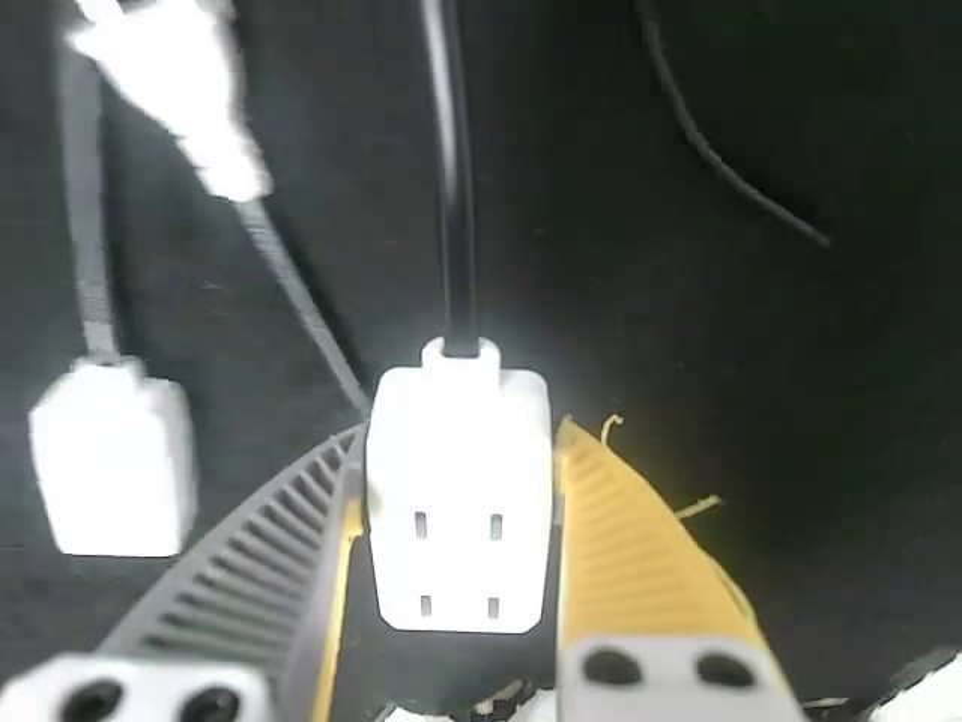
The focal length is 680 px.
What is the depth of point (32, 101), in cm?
14.0
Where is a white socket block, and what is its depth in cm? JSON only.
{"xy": [111, 444], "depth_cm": 16.7}
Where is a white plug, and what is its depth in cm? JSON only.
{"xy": [459, 436], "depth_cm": 11.7}
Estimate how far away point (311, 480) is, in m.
0.112
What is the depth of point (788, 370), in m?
0.183
